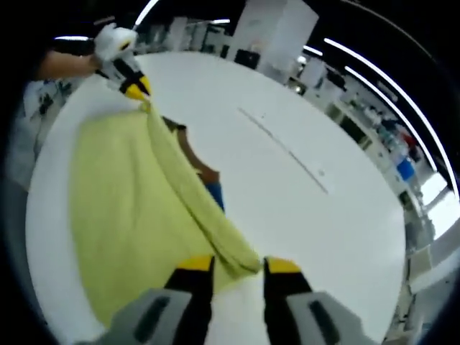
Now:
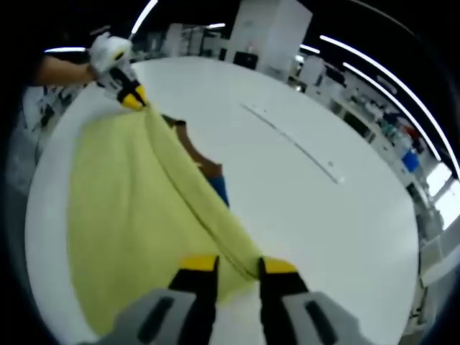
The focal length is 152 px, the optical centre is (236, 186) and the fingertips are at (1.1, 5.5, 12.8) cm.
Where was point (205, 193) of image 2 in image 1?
[204, 199]
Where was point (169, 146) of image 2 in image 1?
[170, 150]
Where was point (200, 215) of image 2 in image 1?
[199, 219]
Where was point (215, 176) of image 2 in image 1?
[213, 183]
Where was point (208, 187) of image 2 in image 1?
[206, 194]
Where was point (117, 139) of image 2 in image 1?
[119, 139]
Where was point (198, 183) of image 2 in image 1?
[197, 189]
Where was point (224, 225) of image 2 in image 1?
[222, 229]
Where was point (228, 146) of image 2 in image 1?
[225, 153]
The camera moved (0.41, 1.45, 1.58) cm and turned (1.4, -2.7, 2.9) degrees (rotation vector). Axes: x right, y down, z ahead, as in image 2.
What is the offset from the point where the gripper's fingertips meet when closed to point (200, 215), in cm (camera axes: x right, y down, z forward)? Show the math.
In image 1: (199, 219)
Lens distortion: small
Corrected for the turn = (199, 219) rotated by (-1.4, 2.7, -2.9) degrees = (208, 224)
Disparity in y = 224 - 215 = 9 px, too small to triangulate
Depth ≈ 13.9 cm
Right of the camera = (x - centre x) × depth / focal length = (200 - 236) × 13.9 / 152 = -3.3 cm
Down from the camera = (y - centre y) × depth / focal length = (215 - 186) × 13.9 / 152 = 2.7 cm
Offset = (right, down, depth) - fingertips = (-3.3, 2.7, 13.9) - (1.1, 5.5, 12.8) = (-4.4, -2.8, 1.1) cm
Between the fingers? no
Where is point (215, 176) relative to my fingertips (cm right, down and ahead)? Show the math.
In image 1: (213, 183)
Lens distortion: small
Corrected for the turn = (213, 183) rotated by (-1.4, 2.7, -2.9) degrees = (220, 188)
Disparity in y = 188 - 176 = 12 px
Pixels from centre = 188 - 186 = 2 px
Depth = (focal length × move down - pixels from centre × move ahead) / disparity = (152 × 1.45 - 2 × 1.58) / 12 = (220.4 - 3.16) / 12 = 217.24 / 12 = 18.1 cm
Right of the camera = (x - centre x) × depth / focal length = (215 - 236) × 18.1 / 152 = -2.5 cm
Down from the camera = (y - centre y) × depth / focal length = (176 - 186) × 18.1 / 152 = -1.2 cm
Offset = (right, down, depth) - fingertips = (-2.5, -1.2, 18.1) - (1.1, 5.5, 12.8) = (-3.6, -6.7, 5.3) cm
Between the fingers? no
